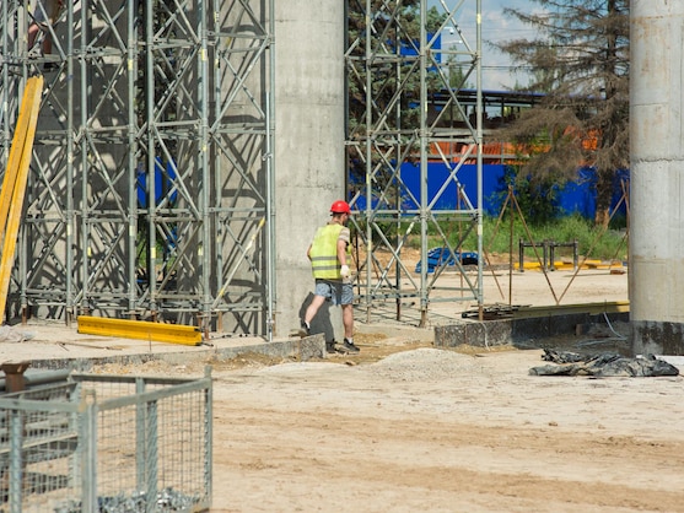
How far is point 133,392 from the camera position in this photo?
473 inches

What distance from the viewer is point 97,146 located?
71.0 ft

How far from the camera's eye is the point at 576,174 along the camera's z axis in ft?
170

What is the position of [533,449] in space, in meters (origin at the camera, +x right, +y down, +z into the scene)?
(1.59, 1.60, 10.71)

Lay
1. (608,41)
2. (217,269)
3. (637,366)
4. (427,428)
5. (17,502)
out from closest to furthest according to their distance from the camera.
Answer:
(17,502) → (427,428) → (637,366) → (217,269) → (608,41)

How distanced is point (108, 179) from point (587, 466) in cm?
1087

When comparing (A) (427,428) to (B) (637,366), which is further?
(B) (637,366)

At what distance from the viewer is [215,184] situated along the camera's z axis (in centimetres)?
1870

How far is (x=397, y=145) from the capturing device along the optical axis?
73.3 ft

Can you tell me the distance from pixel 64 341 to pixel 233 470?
27.3 ft

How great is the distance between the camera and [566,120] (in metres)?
52.0

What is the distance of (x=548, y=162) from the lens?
168 feet

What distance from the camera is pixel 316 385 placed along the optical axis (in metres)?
14.6

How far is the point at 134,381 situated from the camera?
336 inches

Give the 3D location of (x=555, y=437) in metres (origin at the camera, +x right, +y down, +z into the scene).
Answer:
(1.86, 1.58, 11.27)

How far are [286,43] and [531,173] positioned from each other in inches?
1384

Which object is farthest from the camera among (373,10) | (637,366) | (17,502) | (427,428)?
(373,10)

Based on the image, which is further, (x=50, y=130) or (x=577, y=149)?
(x=577, y=149)

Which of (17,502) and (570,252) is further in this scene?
(570,252)

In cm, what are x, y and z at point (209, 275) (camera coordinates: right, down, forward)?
(-185, 27, 1805)

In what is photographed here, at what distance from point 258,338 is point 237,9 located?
470 cm

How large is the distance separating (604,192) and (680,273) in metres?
36.4

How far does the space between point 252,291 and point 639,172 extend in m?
5.64
